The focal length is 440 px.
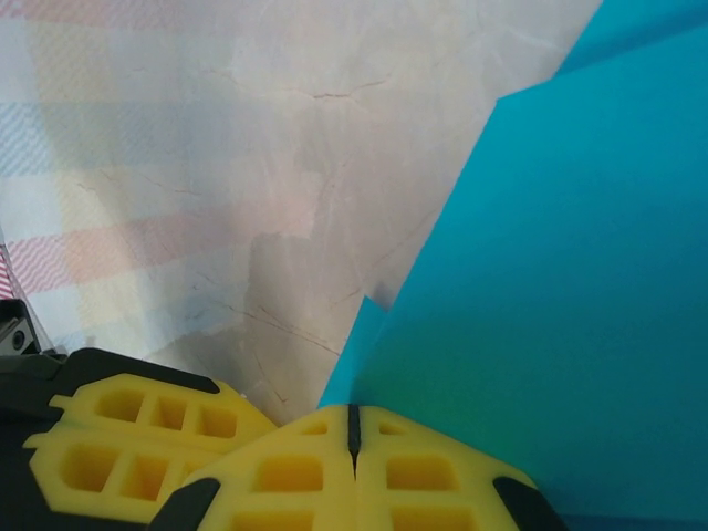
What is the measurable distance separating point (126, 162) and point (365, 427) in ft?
0.439

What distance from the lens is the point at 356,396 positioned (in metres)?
0.091

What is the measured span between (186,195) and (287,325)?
0.175 ft

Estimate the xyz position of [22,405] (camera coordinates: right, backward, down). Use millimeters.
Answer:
(-73, -97, 31)

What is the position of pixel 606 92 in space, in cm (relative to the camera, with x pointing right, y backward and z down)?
(2.8, -4.6, -1.9)

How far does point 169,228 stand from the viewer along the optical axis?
14.5 cm

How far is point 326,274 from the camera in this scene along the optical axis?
0.092 m

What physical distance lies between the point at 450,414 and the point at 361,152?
4.7cm

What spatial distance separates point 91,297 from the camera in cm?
25.5

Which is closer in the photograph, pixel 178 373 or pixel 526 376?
pixel 526 376

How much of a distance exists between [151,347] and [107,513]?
0.392 feet

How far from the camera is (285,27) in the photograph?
81mm

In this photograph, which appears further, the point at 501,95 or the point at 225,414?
the point at 225,414

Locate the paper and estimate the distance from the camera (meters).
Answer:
[564, 288], 0.054 meters

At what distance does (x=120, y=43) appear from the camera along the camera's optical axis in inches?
5.36

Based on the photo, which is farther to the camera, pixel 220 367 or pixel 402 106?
pixel 220 367

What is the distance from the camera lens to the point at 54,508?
0.266 feet

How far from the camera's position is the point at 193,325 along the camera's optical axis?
15.2 centimetres
